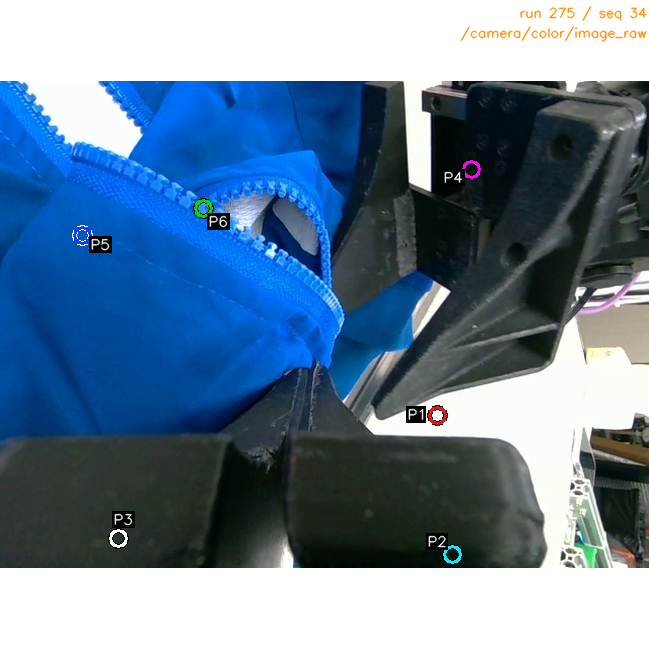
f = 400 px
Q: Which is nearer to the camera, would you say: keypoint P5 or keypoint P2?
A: keypoint P2
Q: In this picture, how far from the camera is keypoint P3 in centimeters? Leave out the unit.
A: 2.9
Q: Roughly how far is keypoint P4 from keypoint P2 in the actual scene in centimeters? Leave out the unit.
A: 16.8
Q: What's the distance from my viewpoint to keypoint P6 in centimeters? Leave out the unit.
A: 12.5
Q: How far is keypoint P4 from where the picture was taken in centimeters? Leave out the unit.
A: 16.5
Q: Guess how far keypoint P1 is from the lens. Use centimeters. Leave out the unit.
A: 33.3
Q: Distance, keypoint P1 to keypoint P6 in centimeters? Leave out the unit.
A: 27.1
